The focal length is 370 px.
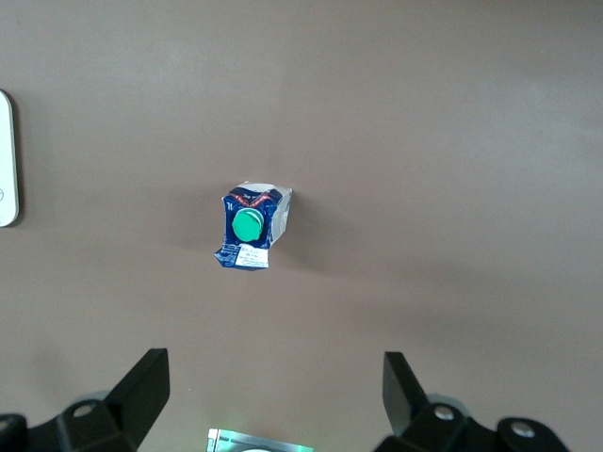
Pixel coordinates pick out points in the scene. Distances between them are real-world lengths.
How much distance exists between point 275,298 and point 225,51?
0.40 m

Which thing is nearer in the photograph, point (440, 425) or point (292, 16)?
point (440, 425)

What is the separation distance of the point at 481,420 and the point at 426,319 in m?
0.23

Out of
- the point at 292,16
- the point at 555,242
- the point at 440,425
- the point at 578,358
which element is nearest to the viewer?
the point at 440,425

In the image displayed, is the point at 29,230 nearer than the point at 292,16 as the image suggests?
No

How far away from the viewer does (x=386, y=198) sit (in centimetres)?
57.2

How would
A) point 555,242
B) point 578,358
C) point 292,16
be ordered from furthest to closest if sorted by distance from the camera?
point 578,358
point 555,242
point 292,16

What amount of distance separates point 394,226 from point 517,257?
0.683ft

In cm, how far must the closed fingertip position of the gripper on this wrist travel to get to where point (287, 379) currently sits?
53.2

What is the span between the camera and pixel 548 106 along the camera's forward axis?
53.3 centimetres

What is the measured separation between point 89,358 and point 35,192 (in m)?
0.31

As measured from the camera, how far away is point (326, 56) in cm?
52.9

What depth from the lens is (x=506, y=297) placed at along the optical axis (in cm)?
60.2

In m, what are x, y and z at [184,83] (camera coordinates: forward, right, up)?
(0.545, -0.180, 0.217)

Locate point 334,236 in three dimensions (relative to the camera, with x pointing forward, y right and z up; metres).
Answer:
(0.589, 0.049, -0.015)

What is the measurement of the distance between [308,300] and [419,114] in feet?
1.13

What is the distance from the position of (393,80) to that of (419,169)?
5.45 inches

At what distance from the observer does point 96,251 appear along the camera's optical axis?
61.0 centimetres

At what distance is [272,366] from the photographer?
2.122 ft

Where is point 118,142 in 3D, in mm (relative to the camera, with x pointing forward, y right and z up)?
(568, -291, 133)

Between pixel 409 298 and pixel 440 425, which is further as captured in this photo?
pixel 409 298

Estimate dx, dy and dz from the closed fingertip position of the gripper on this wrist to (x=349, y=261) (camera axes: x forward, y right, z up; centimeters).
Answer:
(43.4, 8.5, 0.4)

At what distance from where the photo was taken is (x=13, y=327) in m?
0.65

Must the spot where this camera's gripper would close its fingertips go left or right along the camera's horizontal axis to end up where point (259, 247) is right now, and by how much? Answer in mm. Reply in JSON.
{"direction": "left", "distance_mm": 36}

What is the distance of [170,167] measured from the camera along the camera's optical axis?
1.882 feet

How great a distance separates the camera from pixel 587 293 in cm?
59.5

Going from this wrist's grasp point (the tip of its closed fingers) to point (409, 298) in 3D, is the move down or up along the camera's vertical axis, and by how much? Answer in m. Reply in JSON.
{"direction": "down", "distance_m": 0.060}
